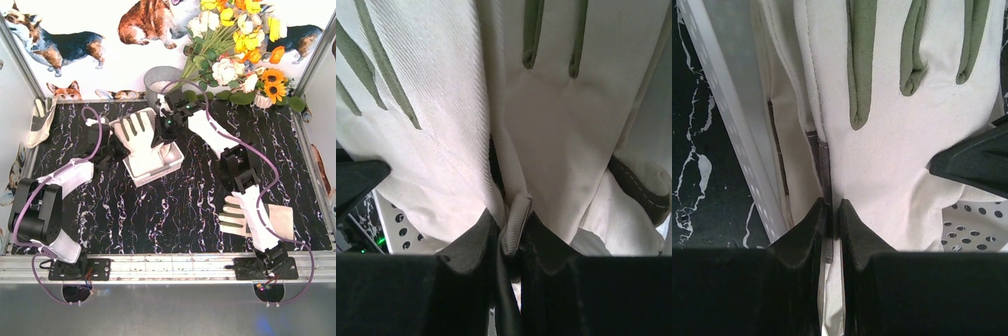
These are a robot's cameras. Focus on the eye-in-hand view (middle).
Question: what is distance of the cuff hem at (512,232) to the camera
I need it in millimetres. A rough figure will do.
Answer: ~98 millimetres.

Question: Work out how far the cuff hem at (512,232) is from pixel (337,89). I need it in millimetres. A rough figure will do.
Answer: ~118 millimetres.

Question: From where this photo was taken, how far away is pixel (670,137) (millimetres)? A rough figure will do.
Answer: ~137 millimetres.

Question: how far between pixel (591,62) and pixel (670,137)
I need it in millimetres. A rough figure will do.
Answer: ~66 millimetres.

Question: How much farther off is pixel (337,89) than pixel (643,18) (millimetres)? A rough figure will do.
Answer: ~49 millimetres.

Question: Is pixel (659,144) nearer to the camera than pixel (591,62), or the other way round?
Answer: Pixel (591,62).

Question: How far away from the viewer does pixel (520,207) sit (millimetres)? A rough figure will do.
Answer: ~106 millimetres.

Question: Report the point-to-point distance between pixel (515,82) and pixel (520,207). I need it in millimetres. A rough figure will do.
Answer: ~54 millimetres.

